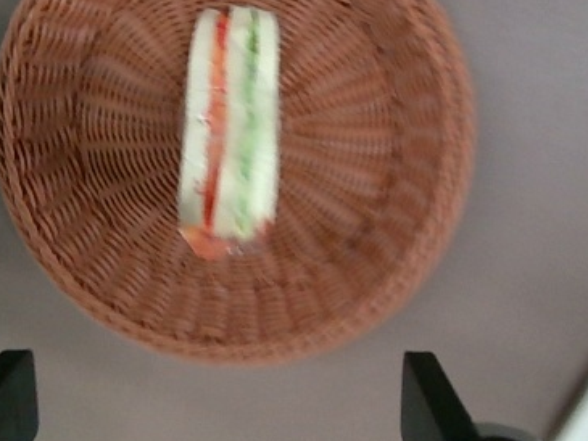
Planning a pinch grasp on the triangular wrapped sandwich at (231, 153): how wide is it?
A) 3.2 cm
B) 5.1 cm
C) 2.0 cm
B
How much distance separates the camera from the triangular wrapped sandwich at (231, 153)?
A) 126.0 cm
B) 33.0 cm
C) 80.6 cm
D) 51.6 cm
B
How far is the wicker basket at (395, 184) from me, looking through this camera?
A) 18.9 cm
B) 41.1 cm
B
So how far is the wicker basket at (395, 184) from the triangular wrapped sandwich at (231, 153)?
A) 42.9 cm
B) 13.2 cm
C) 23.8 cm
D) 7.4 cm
B
